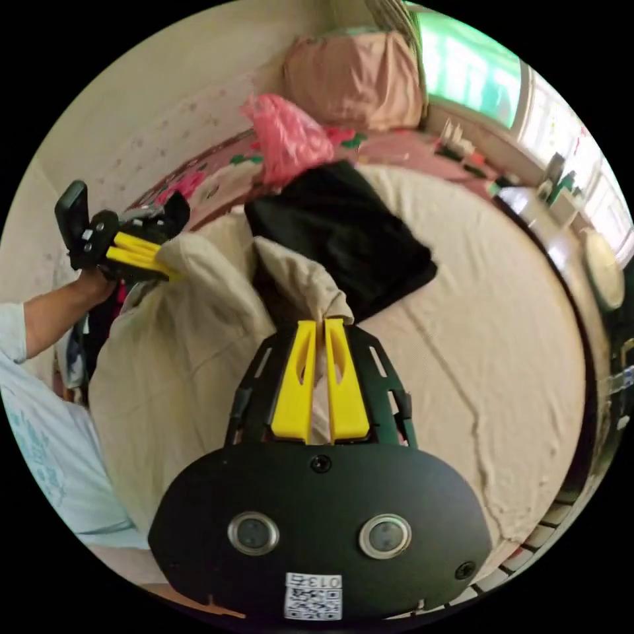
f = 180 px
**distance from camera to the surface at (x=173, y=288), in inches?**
11.5in

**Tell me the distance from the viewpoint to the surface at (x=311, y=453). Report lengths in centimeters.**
4.7cm

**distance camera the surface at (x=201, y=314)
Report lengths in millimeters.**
275mm

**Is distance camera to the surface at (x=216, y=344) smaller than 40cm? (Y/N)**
Y

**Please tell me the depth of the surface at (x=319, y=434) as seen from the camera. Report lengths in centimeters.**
19.6cm

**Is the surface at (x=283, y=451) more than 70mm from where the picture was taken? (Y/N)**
N

